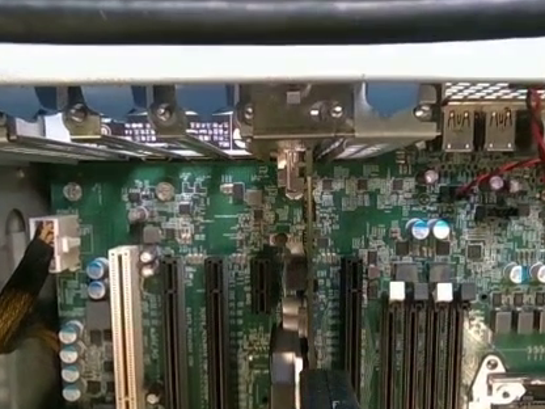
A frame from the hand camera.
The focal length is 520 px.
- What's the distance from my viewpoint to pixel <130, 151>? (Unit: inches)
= 7.7
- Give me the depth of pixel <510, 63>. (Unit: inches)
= 3.2
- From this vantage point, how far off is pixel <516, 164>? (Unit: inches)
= 8.8
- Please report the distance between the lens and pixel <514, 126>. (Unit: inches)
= 8.5
